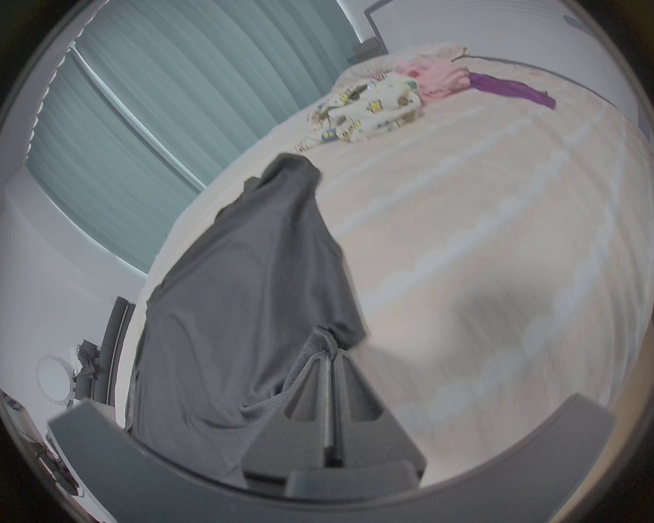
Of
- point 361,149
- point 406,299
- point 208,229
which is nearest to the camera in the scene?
point 406,299

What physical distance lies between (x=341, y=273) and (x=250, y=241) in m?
0.151

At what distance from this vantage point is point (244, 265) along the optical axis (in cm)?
21.0

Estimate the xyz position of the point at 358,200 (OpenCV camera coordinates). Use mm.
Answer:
(33, -65, 180)

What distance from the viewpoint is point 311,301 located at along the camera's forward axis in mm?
134

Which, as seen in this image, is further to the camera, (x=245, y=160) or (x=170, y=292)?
(x=245, y=160)

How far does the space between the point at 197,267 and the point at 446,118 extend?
49.9 centimetres

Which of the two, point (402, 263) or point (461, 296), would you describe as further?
point (402, 263)

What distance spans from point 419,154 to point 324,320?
0.674ft

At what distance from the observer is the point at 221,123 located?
40.53 inches

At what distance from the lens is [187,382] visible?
0.162m

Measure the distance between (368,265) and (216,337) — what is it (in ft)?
0.622

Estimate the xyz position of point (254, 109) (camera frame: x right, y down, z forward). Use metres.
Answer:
(-0.554, -1.175, 1.042)

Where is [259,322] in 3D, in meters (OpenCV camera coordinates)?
(-0.061, 0.056, 0.151)

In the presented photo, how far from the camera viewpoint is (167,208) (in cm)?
132.3

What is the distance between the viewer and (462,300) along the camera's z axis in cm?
8.9

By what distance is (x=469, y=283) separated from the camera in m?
0.091

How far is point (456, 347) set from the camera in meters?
0.078

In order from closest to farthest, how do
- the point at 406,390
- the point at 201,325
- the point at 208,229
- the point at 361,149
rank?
the point at 406,390
the point at 201,325
the point at 361,149
the point at 208,229

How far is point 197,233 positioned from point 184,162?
1296 mm

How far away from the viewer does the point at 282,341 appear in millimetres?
126

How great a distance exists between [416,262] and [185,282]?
1.314ft

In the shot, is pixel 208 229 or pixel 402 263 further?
pixel 208 229
